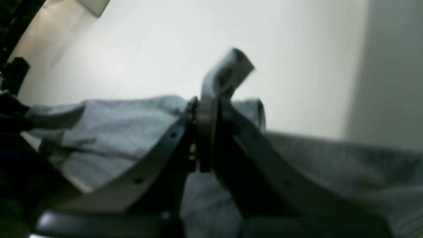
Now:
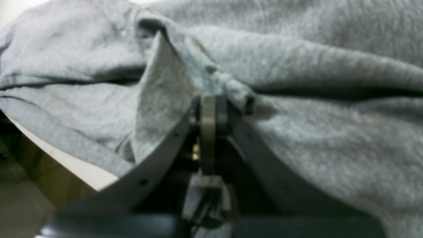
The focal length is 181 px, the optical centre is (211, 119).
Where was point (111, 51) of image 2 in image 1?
hidden
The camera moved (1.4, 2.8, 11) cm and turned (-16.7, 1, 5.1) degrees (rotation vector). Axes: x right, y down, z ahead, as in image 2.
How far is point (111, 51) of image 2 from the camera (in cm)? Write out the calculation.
Match in image 1: hidden, so can't triangulate
Depth ≈ 15.8 cm
